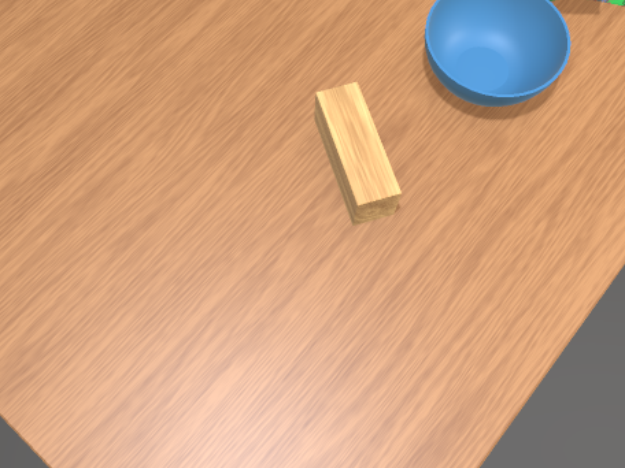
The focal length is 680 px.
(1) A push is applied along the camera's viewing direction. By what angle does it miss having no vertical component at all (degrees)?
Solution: Approx. 70°
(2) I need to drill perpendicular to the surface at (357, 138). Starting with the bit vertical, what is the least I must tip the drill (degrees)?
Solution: Approx. 0°
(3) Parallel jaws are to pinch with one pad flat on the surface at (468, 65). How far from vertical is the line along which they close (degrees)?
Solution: Approx. 0°
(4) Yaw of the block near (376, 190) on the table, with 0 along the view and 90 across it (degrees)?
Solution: Approx. 22°
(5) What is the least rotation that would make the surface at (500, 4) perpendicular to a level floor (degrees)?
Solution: Approx. 24°
